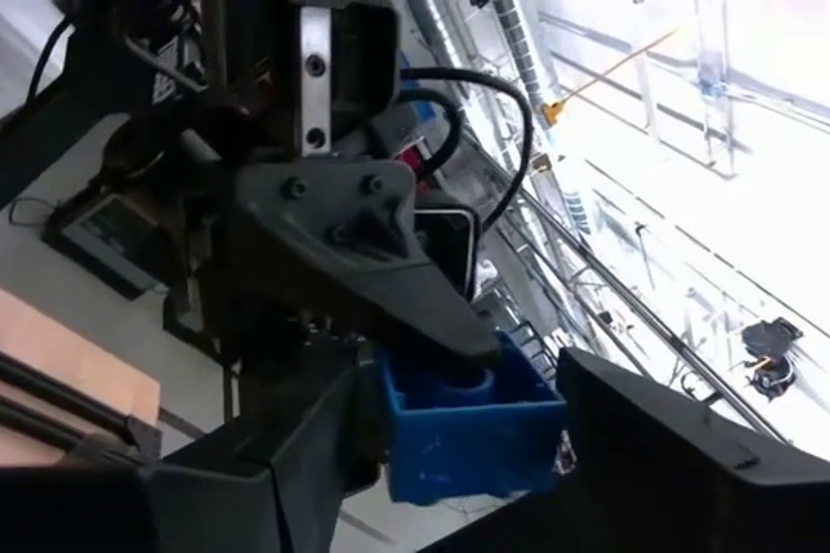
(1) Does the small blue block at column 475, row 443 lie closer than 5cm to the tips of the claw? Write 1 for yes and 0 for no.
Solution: 1
